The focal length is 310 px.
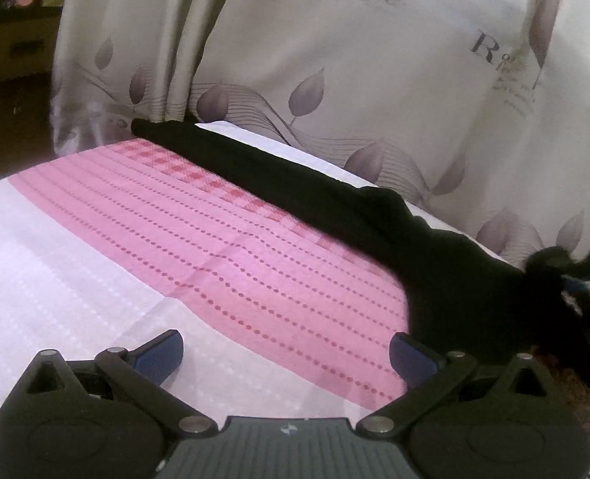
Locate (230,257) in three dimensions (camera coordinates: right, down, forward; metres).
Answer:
(-0.049, 0.013, 0.235)

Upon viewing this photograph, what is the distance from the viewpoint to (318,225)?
312 millimetres

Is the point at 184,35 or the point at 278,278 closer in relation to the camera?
the point at 278,278

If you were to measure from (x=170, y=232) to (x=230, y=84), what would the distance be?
1.197 feet

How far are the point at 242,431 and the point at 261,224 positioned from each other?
23.8 centimetres

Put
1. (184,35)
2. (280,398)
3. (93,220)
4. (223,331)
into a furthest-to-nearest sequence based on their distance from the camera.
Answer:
1. (184,35)
2. (93,220)
3. (223,331)
4. (280,398)

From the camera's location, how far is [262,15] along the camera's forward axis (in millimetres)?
415

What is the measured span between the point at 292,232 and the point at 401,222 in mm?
146

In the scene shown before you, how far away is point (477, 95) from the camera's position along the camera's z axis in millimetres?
378

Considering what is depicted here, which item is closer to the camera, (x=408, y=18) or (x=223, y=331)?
(x=223, y=331)

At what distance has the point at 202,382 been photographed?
0.146 meters

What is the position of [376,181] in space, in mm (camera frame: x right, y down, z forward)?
(134, -98, 505)

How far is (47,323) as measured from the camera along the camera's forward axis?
132 millimetres

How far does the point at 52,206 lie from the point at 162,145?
189 millimetres

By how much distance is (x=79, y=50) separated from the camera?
51.6 cm

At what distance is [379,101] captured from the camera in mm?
448

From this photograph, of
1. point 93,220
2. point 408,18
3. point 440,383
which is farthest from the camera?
point 408,18

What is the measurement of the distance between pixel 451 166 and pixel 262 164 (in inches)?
11.43

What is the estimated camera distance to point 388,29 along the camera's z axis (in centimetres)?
38.7

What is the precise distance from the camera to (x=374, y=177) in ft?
1.654

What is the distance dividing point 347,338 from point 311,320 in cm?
2.7

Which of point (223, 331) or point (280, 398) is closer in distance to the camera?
point (280, 398)

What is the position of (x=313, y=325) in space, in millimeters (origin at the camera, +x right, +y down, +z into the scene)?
(13, 57, 206)
